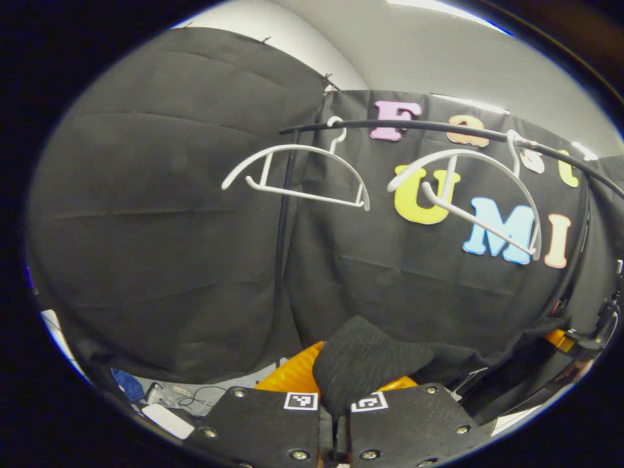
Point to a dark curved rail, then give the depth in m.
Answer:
(437,127), 0.252 m

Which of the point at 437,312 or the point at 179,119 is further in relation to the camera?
the point at 437,312

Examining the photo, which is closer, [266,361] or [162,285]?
[162,285]

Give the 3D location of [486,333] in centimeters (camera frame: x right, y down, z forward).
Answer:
(86.3, 57.9, 64.6)

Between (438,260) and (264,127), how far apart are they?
114.6 centimetres

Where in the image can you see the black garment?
[365, 364]

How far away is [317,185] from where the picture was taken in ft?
3.981

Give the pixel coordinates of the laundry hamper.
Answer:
(294, 374)

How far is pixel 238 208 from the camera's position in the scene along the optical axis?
3.020 feet

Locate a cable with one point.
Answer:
[194, 396]

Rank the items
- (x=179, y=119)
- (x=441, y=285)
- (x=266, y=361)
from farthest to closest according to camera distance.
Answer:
(x=266, y=361), (x=441, y=285), (x=179, y=119)

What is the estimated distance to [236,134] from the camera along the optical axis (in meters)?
0.816

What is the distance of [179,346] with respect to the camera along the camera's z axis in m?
0.702

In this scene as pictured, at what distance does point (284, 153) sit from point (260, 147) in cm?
18.7

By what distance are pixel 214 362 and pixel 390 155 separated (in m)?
1.622

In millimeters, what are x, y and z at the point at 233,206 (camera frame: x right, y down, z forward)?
(-360, -142, 895)

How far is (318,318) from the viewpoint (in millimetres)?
1204

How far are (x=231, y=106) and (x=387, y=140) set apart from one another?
32.90 inches

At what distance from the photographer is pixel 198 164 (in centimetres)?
70.2

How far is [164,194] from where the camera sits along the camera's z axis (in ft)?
1.999

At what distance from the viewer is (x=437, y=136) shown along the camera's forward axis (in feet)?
2.723
